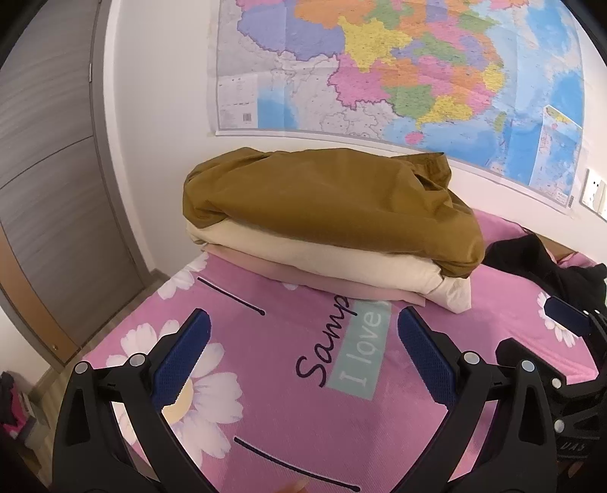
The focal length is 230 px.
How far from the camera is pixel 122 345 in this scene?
0.212 meters

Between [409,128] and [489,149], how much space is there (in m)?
0.153

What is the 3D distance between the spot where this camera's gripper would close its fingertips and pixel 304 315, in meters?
0.147

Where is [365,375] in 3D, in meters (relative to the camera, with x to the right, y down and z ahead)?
(0.064, 0.131, 0.207)

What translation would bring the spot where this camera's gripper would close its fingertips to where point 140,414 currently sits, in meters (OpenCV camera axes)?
(-0.043, 0.010, -0.092)

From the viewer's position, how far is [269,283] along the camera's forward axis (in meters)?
0.310

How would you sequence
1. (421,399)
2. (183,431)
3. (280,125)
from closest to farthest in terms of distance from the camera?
(183,431) < (421,399) < (280,125)

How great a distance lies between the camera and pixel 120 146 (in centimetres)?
74.6

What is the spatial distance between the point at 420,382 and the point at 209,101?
0.678 meters

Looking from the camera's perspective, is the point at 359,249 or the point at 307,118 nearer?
the point at 359,249

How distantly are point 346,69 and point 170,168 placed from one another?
0.619 meters

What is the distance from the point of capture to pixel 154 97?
53.9cm

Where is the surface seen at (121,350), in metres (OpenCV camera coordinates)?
(-0.226, 0.129, 0.206)

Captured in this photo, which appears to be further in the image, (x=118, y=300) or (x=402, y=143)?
(x=118, y=300)

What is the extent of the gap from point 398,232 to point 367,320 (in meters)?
0.109

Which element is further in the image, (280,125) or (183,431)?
(280,125)

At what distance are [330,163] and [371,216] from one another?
131mm

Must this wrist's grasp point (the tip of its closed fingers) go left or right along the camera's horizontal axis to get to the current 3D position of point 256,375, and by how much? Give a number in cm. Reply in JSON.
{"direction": "left", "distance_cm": 4.6}

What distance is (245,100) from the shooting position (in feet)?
1.438

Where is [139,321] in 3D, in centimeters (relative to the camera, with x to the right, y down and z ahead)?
(-21.6, 9.9, 24.5)

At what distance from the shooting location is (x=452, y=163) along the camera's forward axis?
1.200ft

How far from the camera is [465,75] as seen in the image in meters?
0.239

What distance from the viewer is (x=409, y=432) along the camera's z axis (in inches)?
5.92

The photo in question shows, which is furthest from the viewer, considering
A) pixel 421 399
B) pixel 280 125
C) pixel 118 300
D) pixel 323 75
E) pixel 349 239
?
pixel 118 300

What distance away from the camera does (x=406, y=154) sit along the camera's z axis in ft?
1.200

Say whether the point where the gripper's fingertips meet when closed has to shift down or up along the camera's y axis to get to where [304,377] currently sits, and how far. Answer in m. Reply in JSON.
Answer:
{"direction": "down", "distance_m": 0.095}

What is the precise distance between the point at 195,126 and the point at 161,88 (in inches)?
9.04
